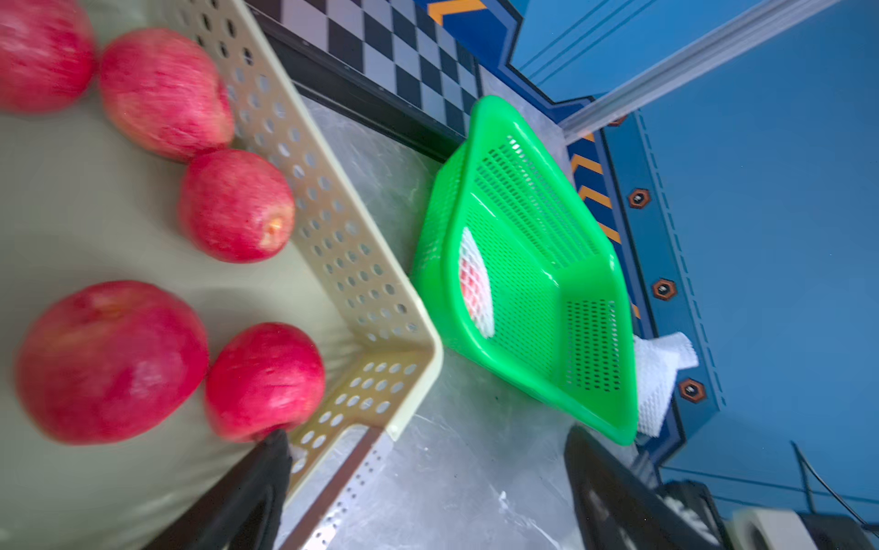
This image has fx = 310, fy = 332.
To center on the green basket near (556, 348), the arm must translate right.
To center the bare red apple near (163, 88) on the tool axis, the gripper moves 13.2 centimeters to the left and 9.4 centimeters up.
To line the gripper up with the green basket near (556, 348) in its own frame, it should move 19.9 centimeters to the right and 23.2 centimeters down.
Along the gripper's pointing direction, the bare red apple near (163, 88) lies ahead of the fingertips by 11.1 centimeters.
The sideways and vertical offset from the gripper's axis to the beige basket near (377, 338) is 4.1 centimeters to the left and 6.3 centimeters down.
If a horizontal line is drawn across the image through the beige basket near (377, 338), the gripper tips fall below it.
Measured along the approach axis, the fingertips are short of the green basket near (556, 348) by 31.6 centimeters.
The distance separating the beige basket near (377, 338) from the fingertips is 14.7 centimeters.
